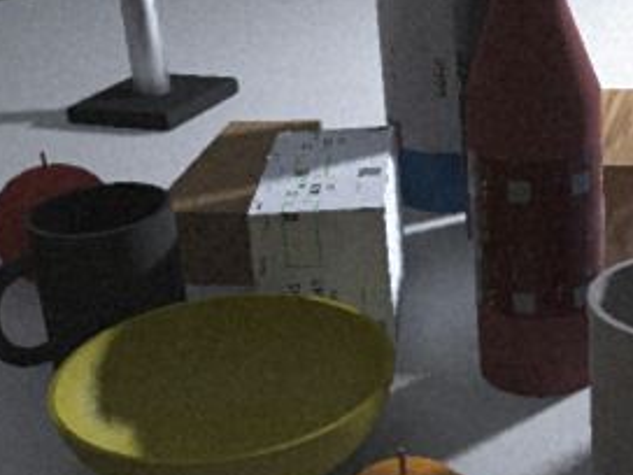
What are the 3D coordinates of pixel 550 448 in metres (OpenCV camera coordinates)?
(0.100, 0.090, 0.559)

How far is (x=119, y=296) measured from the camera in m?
0.630

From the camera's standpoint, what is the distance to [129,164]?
964 mm

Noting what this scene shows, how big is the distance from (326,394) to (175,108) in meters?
0.482

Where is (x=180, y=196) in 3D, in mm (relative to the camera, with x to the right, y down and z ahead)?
(-79, -24, 759)

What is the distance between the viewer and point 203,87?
108.0 centimetres

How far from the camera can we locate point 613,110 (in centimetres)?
74.9

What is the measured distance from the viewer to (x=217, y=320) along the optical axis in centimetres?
62.6

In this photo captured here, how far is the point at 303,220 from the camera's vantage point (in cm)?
62.9

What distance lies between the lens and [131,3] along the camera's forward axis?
3.413ft

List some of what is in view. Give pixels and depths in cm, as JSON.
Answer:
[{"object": "bottle", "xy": [534, 152], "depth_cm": 55.2}, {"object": "bowl", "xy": [224, 396], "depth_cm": 61.5}]

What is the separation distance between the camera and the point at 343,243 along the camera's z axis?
632mm
